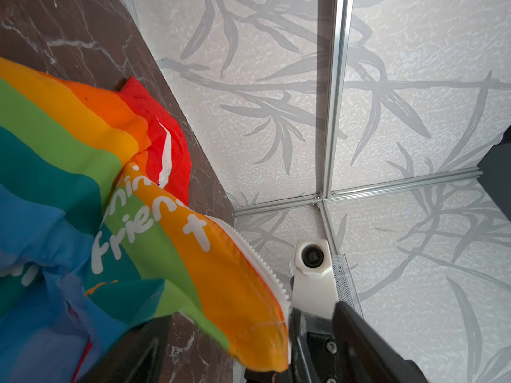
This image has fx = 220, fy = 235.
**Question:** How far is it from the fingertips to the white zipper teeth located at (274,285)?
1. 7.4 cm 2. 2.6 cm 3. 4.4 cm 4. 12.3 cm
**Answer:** 2.

